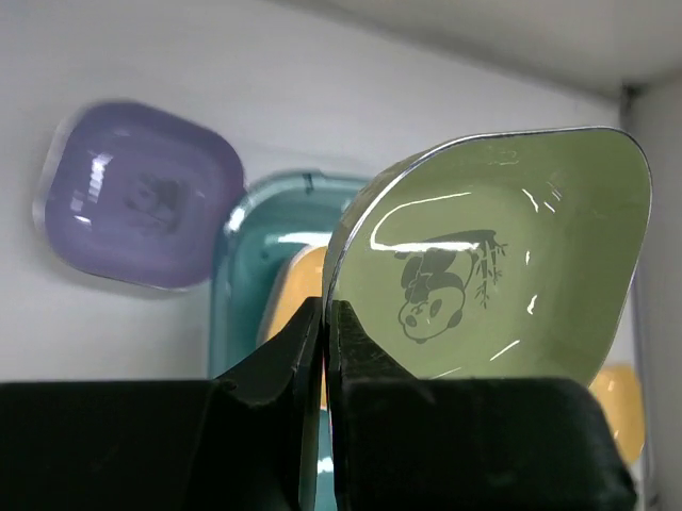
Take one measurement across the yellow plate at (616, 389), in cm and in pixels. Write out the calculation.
True size: about 13.4 cm
Edges: (606, 367), (643, 446)
Apparent size = sqrt((643 - 606)^2 + (446 - 367)^2) = 87 px
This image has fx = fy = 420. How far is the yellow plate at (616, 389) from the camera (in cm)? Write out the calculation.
Distance = focal length * true size / apparent size = 420 * 13.4 / 87 = 64.7 cm
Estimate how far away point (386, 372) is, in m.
0.082
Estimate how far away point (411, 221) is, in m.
0.159
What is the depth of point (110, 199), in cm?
34.6
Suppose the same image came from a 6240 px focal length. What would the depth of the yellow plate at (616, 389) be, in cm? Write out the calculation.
Distance = focal length * true size / apparent size = 6240 * 13.4 / 87 = 961.1 cm
